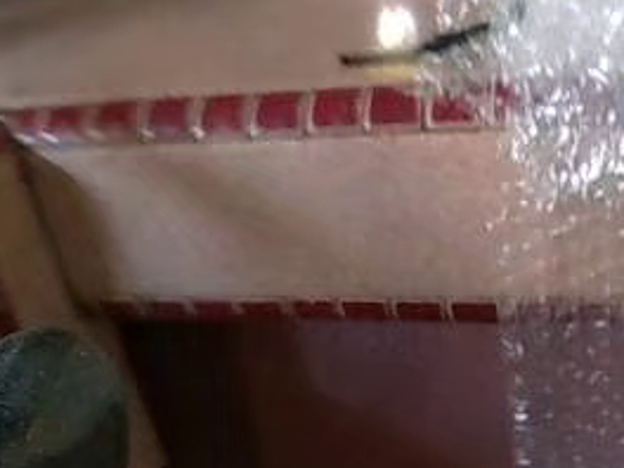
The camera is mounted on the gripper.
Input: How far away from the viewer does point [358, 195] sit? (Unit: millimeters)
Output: The depth is 326 mm.
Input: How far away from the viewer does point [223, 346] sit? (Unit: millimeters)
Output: The depth is 412 mm.
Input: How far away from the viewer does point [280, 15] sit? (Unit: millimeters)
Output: The depth is 412 mm.
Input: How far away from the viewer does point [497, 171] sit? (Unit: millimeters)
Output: The depth is 300 mm.
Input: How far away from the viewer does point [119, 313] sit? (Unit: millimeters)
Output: The depth is 389 mm.
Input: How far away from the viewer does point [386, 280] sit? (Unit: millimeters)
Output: The depth is 341 mm.
